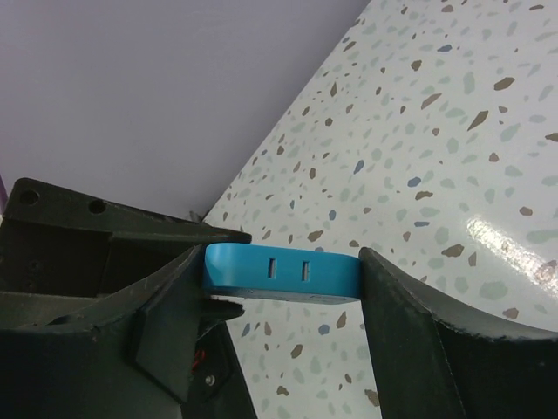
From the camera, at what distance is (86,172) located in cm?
62.1

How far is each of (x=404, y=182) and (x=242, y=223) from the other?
29.9 centimetres

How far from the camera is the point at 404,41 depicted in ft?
1.62

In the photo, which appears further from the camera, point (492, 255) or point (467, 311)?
point (492, 255)

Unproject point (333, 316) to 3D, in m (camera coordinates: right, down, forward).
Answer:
(0.054, 0.115, 0.388)

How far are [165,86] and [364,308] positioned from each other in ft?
1.91

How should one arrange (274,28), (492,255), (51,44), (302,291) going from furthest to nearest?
(274,28) > (51,44) > (492,255) > (302,291)

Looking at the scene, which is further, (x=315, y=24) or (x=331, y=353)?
(x=315, y=24)

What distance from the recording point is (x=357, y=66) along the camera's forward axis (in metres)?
0.55

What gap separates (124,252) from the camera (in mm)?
186

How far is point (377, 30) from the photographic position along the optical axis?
1.806 feet

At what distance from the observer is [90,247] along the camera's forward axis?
0.590ft

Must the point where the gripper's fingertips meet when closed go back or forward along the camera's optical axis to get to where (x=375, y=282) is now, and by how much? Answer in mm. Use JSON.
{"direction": "back", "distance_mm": 30}

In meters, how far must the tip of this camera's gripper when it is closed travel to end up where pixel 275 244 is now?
0.36

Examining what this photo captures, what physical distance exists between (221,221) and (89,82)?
0.32m

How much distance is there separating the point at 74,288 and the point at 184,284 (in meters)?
0.10

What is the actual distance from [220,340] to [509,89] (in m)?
0.47

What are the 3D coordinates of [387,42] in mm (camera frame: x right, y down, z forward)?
(155, -263, 520)

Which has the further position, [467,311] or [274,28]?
[274,28]

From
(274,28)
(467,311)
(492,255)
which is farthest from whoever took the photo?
(274,28)

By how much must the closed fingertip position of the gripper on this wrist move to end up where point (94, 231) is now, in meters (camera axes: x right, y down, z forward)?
(-0.091, -0.010, 0.015)

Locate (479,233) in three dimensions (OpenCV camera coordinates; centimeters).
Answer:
(17.8, 1.7, 31.4)

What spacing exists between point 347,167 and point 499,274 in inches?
9.33

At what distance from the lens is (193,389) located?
0.49 metres

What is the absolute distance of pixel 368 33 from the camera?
565 millimetres

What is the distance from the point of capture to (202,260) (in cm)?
13.3

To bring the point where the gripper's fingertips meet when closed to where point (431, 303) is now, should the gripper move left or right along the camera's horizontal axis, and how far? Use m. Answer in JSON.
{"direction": "right", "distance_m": 0.038}
